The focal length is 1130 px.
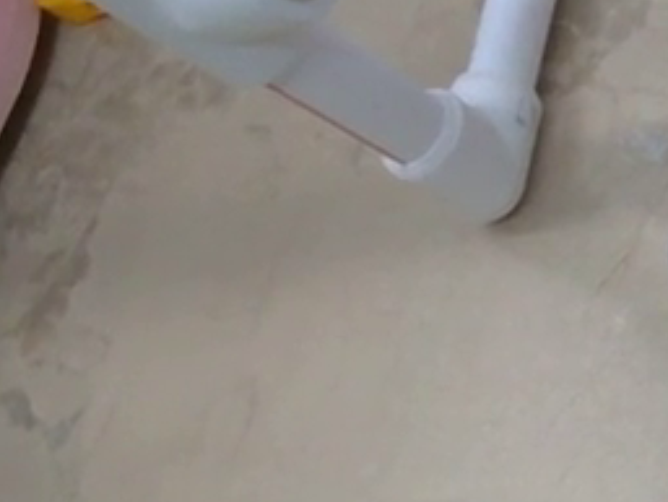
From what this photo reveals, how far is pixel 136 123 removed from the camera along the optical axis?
0.61 metres

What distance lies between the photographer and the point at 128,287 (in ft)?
1.85

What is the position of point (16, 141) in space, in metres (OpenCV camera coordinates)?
(-0.164, -0.057, 0.689)

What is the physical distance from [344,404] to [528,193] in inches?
4.18

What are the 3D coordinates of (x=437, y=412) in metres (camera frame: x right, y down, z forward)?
(0.037, 0.057, 0.403)

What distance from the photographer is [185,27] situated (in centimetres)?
30.8

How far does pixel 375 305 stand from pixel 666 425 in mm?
142

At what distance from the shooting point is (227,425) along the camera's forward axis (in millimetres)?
480

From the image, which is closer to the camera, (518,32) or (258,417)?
(518,32)

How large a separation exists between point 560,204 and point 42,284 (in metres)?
0.31

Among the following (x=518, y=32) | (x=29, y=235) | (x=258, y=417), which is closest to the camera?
(x=518, y=32)

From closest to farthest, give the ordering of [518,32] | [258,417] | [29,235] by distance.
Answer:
[518,32] → [258,417] → [29,235]

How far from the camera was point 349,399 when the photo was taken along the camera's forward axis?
43.6 cm

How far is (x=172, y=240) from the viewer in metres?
0.55

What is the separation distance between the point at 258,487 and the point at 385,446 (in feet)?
0.21

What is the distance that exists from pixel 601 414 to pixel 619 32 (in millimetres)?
146

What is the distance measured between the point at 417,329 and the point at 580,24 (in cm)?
12.9

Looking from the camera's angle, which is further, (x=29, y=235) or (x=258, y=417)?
(x=29, y=235)

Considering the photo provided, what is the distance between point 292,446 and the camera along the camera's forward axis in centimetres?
44.9

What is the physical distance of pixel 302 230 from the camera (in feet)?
1.62

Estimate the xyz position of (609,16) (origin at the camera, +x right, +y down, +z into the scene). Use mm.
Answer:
(101, -87, 416)

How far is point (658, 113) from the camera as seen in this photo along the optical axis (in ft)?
1.26
